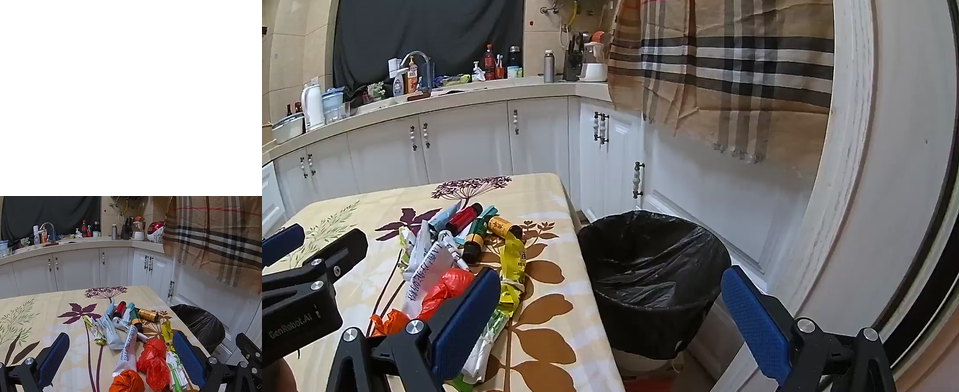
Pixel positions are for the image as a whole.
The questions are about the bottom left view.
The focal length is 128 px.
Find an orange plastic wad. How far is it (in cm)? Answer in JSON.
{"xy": [126, 386], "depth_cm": 15.3}
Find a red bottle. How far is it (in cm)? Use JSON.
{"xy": [119, 309], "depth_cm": 34.6}
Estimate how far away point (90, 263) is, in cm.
115.8
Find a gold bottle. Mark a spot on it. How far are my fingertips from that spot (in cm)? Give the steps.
Where the fingertips would meet: at (120, 331), depth ~ 13.1 cm
Gold bottle: at (147, 314), depth ~ 32.6 cm
Ahead = object depth - fingertip depth = 32.6 - 13.1 = 19.5 cm
Right of the fingertips ~ 7.2 cm
Down from the fingertips ~ 0.8 cm
Total distance = sqrt(ahead**2 + right**2 + down**2) = sqrt(19.5**2 + 7.2**2 + 0.8**2) = 20.8 cm
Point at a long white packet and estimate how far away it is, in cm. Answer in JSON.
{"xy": [129, 350], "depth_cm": 21.9}
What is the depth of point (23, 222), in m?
1.126
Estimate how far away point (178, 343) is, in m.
0.103
